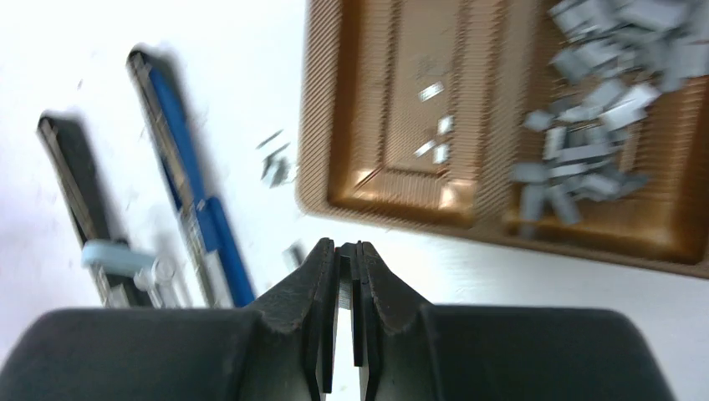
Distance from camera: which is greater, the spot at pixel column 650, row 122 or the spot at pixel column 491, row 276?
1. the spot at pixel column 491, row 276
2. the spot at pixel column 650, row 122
1.
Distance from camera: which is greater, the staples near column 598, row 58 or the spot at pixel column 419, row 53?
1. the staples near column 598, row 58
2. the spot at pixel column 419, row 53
2.
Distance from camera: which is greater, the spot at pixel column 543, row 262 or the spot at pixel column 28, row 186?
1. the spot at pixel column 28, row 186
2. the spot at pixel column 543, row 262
1.
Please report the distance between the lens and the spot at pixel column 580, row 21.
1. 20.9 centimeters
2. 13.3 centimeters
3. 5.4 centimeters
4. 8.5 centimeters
1.
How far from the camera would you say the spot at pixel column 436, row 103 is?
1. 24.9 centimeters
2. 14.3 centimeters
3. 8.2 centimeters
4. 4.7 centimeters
1.
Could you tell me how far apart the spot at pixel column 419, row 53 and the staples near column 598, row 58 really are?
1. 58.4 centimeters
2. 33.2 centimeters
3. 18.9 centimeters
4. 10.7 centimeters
4.
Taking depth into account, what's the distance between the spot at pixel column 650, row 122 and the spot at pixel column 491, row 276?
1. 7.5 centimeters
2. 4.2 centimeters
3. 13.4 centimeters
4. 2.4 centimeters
3.
